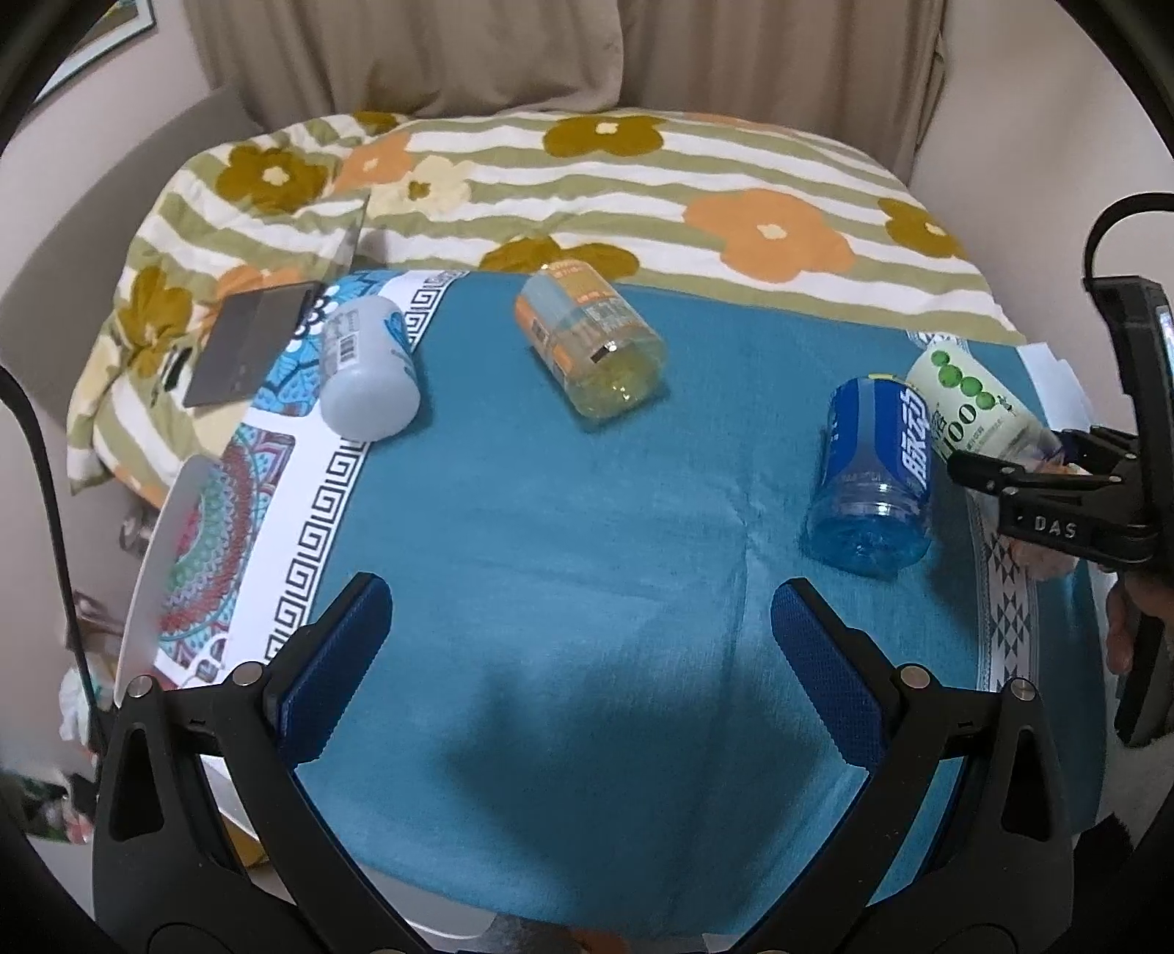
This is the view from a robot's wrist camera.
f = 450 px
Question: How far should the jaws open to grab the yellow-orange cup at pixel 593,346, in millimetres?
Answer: 57

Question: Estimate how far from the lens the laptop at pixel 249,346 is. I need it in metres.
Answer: 0.57

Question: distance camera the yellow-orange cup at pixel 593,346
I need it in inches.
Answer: 9

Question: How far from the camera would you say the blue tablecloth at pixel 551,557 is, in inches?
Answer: 9

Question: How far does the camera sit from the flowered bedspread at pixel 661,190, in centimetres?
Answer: 70

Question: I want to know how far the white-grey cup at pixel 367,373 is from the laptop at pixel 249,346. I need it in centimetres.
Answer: 57

